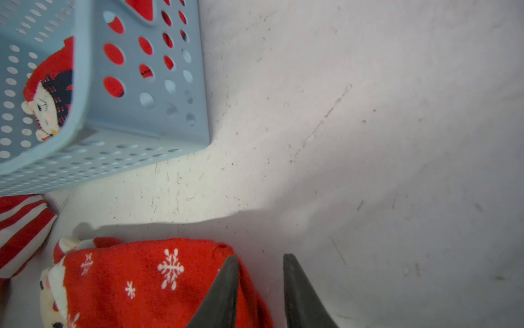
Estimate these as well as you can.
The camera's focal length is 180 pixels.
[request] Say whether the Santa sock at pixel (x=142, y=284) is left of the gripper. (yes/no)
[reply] yes
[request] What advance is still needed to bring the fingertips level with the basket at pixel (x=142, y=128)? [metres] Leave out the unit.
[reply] 0.02
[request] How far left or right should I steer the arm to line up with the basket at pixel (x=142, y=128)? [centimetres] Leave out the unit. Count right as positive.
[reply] -6
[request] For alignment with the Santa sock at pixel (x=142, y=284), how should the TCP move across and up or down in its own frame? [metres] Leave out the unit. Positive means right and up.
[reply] -0.08, -0.05
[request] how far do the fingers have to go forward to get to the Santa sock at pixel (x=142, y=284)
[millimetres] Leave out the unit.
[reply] 18
